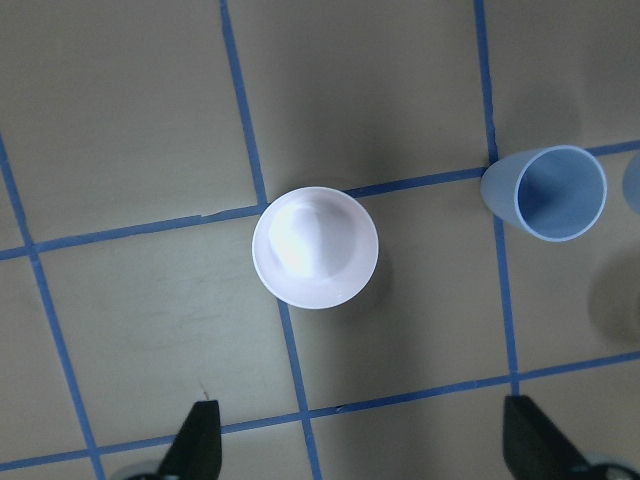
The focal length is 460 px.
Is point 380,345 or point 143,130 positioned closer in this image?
point 143,130

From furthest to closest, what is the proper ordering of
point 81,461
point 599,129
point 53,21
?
point 81,461 > point 599,129 > point 53,21

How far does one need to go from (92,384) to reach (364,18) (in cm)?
47.5

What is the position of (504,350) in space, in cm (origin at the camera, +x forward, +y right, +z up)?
(51.9, 20.4, -12.2)

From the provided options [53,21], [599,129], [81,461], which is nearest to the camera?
[53,21]

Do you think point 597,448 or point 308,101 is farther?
point 597,448

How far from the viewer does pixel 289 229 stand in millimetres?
481

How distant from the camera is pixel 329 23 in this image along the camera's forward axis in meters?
0.445

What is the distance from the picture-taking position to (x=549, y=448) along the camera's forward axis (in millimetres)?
115

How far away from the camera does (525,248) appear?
498 millimetres

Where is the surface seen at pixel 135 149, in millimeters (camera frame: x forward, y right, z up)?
(460, -185, 92)

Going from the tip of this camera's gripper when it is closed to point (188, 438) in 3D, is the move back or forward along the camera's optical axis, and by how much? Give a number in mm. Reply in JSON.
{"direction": "back", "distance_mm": 39}

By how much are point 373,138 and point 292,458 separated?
1.212 ft

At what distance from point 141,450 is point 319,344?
0.236 metres

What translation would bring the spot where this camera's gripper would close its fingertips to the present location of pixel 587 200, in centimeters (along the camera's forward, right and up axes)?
(24.2, 21.8, 9.3)

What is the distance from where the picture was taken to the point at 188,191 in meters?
0.470

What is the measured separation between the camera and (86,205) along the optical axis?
46.8 centimetres

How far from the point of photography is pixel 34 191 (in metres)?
0.463

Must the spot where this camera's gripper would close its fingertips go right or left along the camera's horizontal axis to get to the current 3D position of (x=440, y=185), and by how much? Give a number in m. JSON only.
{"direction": "right", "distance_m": 0.110}

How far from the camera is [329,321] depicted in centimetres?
50.4

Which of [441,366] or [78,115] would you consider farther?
[441,366]

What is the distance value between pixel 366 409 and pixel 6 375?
0.394 metres

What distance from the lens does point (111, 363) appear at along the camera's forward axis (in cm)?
50.2

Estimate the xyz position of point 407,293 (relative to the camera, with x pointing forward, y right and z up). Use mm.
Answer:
(502, 92, -56)

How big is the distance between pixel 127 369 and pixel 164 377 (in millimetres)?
40

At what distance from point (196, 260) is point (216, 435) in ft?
1.177

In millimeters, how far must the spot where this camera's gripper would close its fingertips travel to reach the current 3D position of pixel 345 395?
380
